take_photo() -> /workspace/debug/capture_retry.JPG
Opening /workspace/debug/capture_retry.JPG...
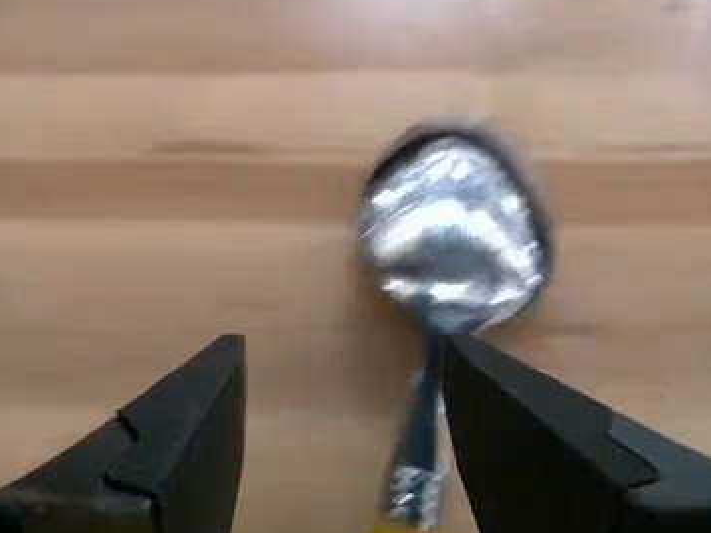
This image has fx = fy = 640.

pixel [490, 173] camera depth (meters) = 0.146
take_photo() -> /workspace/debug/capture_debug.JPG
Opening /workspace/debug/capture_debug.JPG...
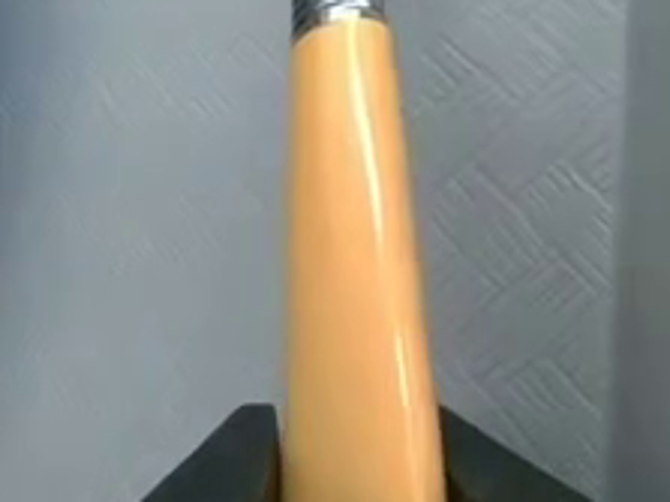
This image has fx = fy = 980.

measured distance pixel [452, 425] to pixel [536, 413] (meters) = 0.021
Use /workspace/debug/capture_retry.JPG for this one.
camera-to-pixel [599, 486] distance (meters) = 0.065
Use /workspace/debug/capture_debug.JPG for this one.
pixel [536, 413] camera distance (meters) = 0.115
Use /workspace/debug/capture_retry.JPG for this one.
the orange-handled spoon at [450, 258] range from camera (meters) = 0.137
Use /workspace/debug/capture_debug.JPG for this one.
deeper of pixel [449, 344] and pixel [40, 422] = pixel [40, 422]
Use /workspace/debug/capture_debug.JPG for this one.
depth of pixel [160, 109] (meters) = 0.154
